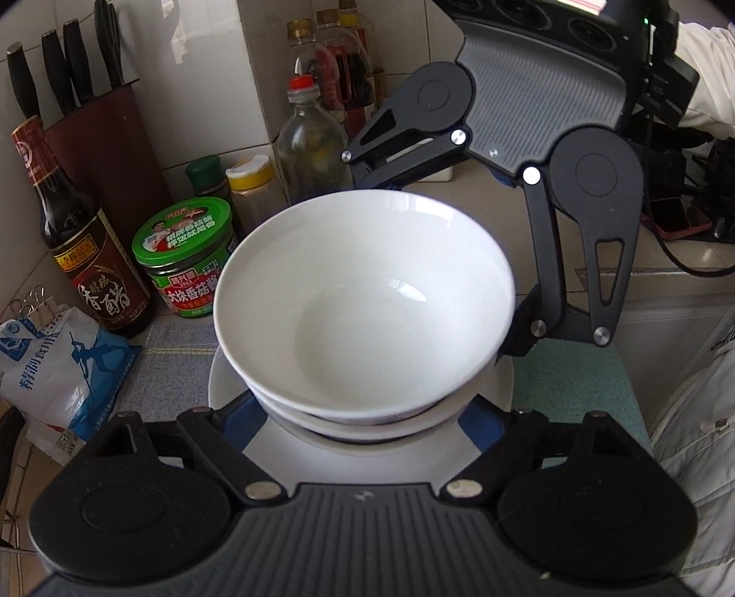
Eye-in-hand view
So how much further back is the point at (318, 218) than the point at (490, 132), then, in centimeters?

2.7 centimeters

Please report the distance between the lens and the point at (168, 166).
(A) 16.5 centimeters
(B) 34.9 centimeters
(C) 24.0 centimeters

(B) 34.9 centimeters

Depth check: is the point at (140, 412) in front of the point at (528, 238) from the camera's point of view?
(A) Yes
(B) No

(A) Yes

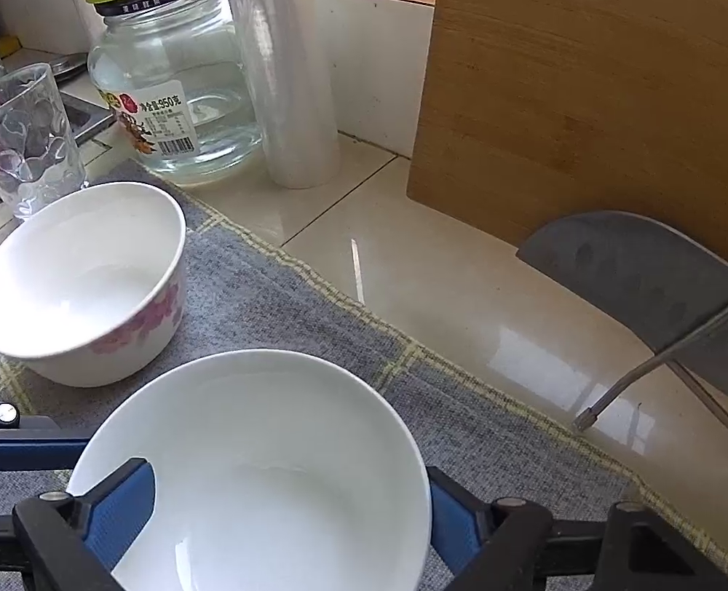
So how much further back is the point at (413, 193) than the point at (331, 460), then?
(A) 7.1 centimeters
(B) 4.4 centimeters

(A) 7.1 centimeters

Please report the distance between the lens and the point at (636, 259).
(A) 17.2 centimeters
(B) 9.2 centimeters
(C) 4.9 centimeters

(A) 17.2 centimeters

Depth check: is the point at (512, 186) in front of the point at (159, 360) from the camera's point of view?
(A) No
(B) Yes

(B) Yes

